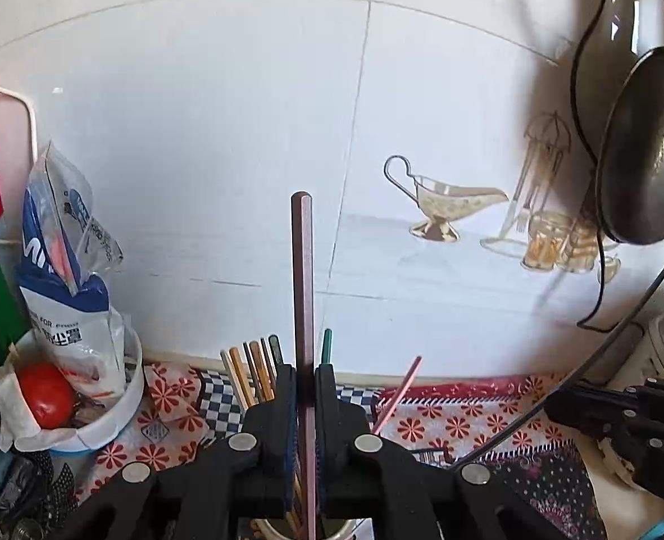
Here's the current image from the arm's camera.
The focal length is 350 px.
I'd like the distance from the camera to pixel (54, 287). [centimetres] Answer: 21.4 centimetres
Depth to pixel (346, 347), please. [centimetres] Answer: 42.2 centimetres
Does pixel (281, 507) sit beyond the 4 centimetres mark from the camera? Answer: yes
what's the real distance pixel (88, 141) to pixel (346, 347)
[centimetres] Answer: 38.0 centimetres
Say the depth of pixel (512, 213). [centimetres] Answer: 32.7 centimetres
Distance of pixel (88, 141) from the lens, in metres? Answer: 0.267 metres
